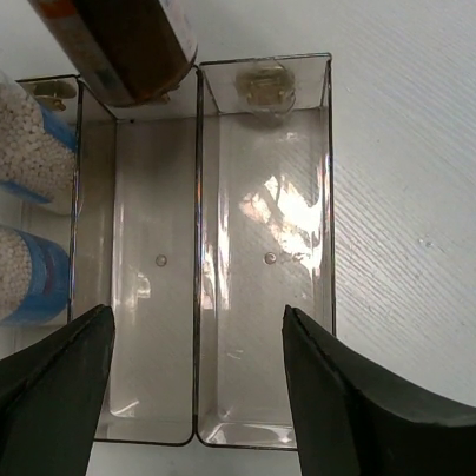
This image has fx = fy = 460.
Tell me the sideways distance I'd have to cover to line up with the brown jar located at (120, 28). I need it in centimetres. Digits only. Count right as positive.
-3.7
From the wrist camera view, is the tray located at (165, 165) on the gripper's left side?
yes
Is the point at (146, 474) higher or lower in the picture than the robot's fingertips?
lower
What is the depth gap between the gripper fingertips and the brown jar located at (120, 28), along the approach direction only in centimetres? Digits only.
12.6
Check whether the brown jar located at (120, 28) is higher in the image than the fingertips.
yes
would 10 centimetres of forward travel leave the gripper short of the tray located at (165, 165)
yes
